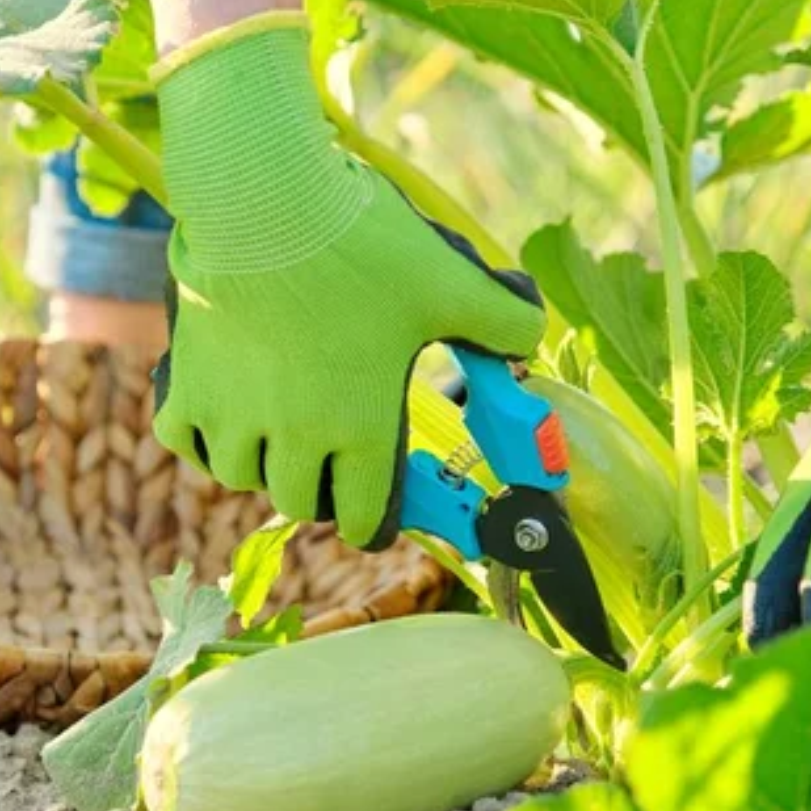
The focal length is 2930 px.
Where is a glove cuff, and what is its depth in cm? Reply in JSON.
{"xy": [253, 148], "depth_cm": 112.6}
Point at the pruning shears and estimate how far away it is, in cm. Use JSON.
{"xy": [518, 499], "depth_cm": 114.2}
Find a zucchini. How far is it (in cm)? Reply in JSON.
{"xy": [353, 736], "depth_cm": 109.2}
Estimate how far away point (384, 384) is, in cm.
114.4
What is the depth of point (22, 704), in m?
1.337
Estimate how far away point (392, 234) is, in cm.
113.8
